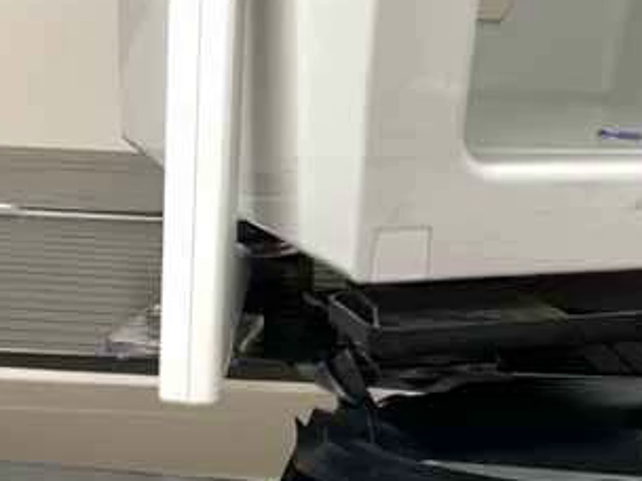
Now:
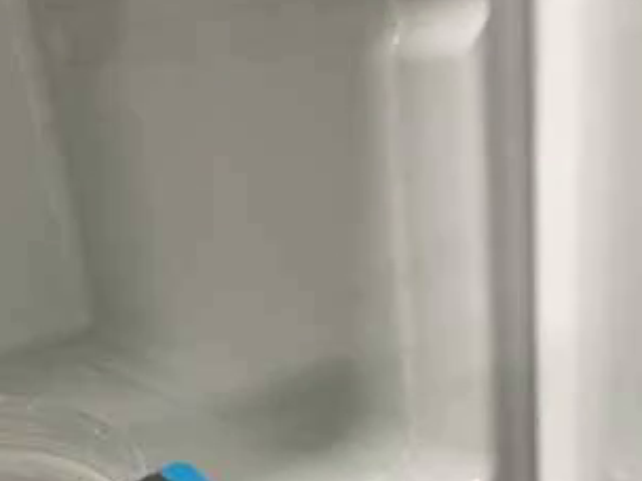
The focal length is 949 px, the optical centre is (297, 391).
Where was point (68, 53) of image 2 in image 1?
out of view
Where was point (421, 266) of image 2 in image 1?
out of view
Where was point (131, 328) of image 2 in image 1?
out of view
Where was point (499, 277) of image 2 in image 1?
out of view
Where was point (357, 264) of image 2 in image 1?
out of view
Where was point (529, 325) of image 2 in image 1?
out of view
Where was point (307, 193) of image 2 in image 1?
out of view
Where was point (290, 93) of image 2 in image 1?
out of view
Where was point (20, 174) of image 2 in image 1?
out of view
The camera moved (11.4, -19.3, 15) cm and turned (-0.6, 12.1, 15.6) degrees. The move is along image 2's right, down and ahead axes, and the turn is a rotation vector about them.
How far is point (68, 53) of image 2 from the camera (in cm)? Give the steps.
Same point in image 1: out of view, so can't triangulate
Depth ≈ 40.7 cm
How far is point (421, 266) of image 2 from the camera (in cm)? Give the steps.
Same point in image 1: out of view, so can't triangulate
Depth ≈ 27.8 cm
